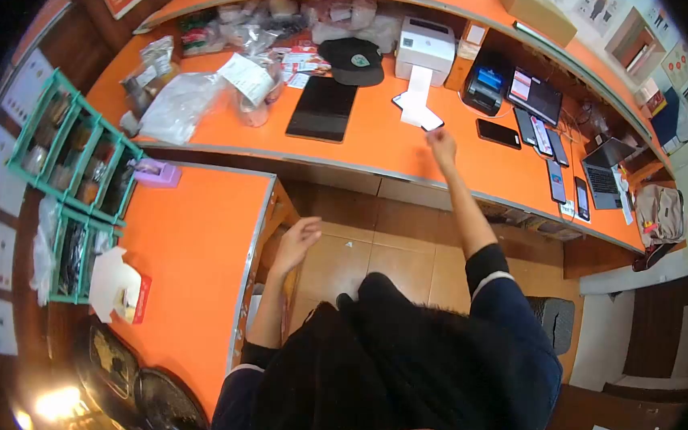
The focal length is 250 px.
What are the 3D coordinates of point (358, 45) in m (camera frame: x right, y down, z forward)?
(0.046, -0.587, 0.711)

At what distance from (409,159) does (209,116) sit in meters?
0.619

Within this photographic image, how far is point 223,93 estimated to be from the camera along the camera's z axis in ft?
2.181

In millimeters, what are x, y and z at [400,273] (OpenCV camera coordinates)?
(339, 350, 1423)

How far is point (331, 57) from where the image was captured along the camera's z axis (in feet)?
2.371

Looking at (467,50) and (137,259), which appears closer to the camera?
(467,50)

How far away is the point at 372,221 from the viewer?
1.523 metres

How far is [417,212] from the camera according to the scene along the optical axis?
137.4 cm

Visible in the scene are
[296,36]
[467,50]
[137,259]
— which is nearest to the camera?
[467,50]

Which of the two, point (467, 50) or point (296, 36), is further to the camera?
point (296, 36)

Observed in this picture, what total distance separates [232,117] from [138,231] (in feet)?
1.733

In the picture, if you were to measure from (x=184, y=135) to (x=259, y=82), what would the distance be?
1.046 ft

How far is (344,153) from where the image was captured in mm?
649

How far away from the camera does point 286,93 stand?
2.253ft

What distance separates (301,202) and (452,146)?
1.180 meters

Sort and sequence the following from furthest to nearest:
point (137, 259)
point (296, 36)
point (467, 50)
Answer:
1. point (296, 36)
2. point (137, 259)
3. point (467, 50)

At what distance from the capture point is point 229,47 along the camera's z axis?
2.572 ft

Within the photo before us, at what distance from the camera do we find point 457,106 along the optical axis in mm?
700

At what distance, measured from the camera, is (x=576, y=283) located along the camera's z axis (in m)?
1.260

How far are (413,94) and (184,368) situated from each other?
111.5cm

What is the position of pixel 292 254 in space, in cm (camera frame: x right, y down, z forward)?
(-9.6, 7.3, 45.2)

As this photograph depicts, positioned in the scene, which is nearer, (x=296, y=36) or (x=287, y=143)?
(x=287, y=143)

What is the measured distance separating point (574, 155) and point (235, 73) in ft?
3.989
